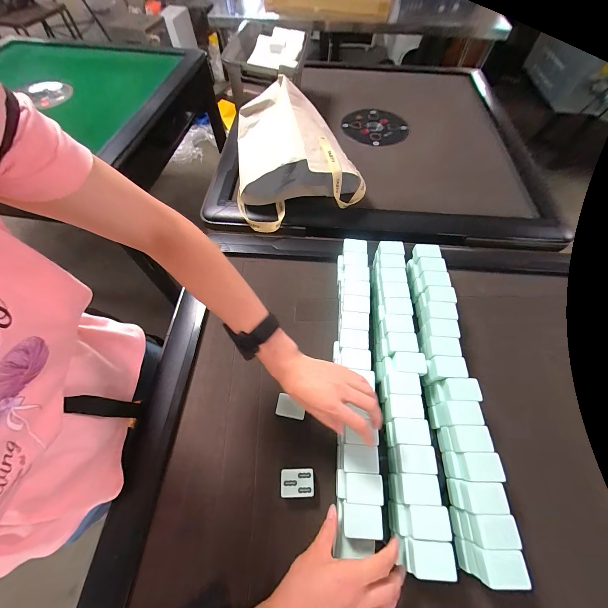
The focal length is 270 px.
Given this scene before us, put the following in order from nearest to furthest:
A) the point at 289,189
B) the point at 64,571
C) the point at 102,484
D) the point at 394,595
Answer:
the point at 394,595 < the point at 102,484 < the point at 289,189 < the point at 64,571

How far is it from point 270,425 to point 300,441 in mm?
59

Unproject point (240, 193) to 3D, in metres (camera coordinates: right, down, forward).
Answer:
(-0.164, -0.285, 0.688)

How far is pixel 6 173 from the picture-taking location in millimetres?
177

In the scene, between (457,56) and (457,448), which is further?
(457,56)

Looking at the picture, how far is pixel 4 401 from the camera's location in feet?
0.715

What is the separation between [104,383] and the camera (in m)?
0.389

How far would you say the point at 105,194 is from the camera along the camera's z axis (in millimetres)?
231

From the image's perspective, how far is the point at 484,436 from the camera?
1.299 feet

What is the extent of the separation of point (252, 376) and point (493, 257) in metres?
0.644

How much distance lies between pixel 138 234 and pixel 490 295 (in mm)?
696

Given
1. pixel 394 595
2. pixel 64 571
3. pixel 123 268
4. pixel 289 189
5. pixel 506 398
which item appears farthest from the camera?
pixel 123 268

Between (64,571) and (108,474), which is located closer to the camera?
(108,474)

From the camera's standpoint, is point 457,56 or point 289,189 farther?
point 457,56

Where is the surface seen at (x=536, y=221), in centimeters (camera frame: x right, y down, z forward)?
(60.8, -21.6, 69.6)

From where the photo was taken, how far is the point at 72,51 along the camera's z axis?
116.5cm

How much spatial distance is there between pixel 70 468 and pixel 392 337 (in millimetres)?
497

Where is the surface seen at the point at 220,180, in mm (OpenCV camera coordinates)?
(-253, -376, 807)

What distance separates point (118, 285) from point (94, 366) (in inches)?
44.27

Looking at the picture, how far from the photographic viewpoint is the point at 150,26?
1795 mm

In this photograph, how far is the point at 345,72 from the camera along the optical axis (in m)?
1.015

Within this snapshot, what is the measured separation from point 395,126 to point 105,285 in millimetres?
1416

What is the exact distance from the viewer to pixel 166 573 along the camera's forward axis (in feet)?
1.164
